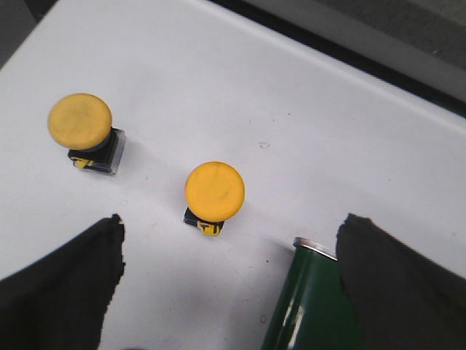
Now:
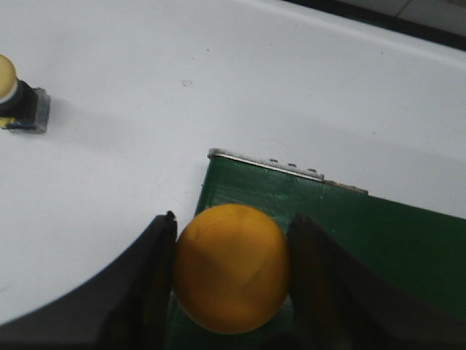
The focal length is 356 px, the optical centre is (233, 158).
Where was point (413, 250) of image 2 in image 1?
out of view
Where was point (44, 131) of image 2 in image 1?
[115, 174]
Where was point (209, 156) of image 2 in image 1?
[295, 244]
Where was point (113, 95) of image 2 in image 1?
[188, 146]
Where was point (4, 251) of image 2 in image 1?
hidden
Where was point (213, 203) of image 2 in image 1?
[299, 301]
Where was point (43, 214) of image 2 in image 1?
hidden
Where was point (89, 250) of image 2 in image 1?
[140, 313]
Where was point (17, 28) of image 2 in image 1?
[103, 60]
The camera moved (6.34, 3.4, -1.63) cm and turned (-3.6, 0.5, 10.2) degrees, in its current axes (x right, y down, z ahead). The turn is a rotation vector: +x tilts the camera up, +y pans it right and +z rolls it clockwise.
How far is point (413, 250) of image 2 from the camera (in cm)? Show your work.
In image 1: out of view, so can't triangulate
Depth ≈ 24.1 cm
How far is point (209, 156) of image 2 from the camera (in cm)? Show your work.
In image 1: (295, 244)
Lens distortion: small
Without the rotation = (295, 244) rotated by (3.6, -0.5, -10.2) degrees = (303, 209)
Shift in x = 303 - 209 = 94 px
Pixels from centre = 303 - 233 = 70 px
Depth = (focal length × move right - pixels from centre × move ahead) / shift = (356 × 6.34 - 70 × (-1.63)) / 94 = (2257.04 - (-114.1)) / 94 = 2371.14 / 94 = 25.2 cm
